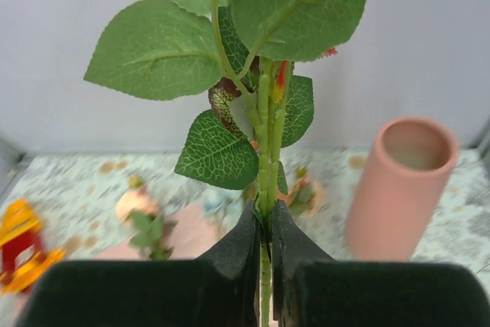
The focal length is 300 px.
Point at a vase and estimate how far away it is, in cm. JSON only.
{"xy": [414, 153], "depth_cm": 37.8}
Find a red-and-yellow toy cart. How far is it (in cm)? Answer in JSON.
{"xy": [17, 237], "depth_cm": 63.0}
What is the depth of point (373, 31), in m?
0.462
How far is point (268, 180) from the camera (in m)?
0.124
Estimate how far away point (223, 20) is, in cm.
9.2
